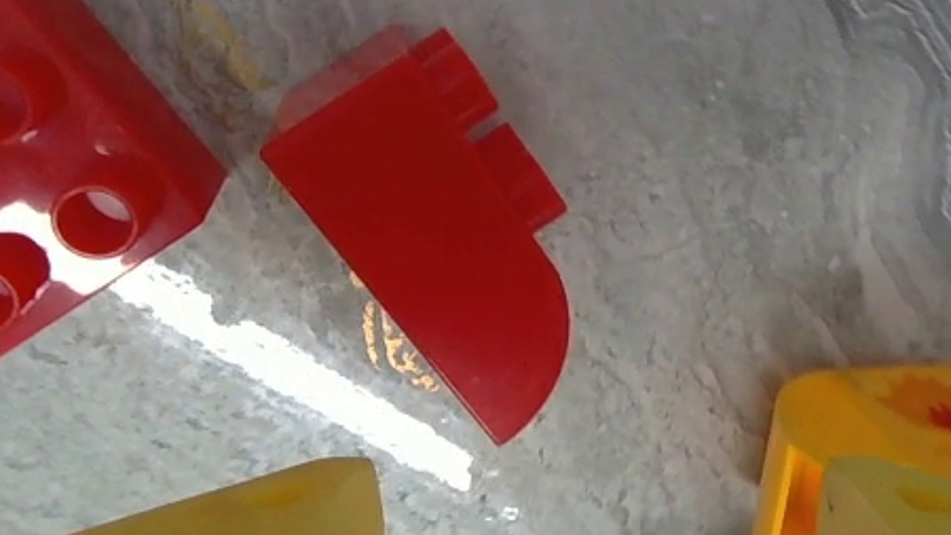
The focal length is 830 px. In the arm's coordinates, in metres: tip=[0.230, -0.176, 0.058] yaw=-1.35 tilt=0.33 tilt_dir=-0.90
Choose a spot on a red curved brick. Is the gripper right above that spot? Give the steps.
Red curved brick: at (440, 223)
Going straight down, the gripper lands at: (563, 428)
Error right in the picture ≈ -0.014 m
Error up in the picture ≈ 0.030 m
Picture right, in the arm's axes = (cos(yaw), sin(yaw)) = (cos(-1.35), sin(-1.35)) = (0.219, -0.976)
Picture up, in the arm's axes = (-sin(yaw), cos(yaw)) = (0.976, 0.219)
Move = error right × picture right + error up × picture up = -0.014 × (0.219, -0.976) + 0.030 × (0.976, 0.219) = (0.026, 0.020) m
Goal = tip + move = (0.230, -0.176) + (0.026, 0.020) = (0.256, -0.156) m
Distance to move = √(0.026² + 0.020²) = 0.033 m
Lined up (within 0.02 m)? 0.033 ≥ 0.02, so no
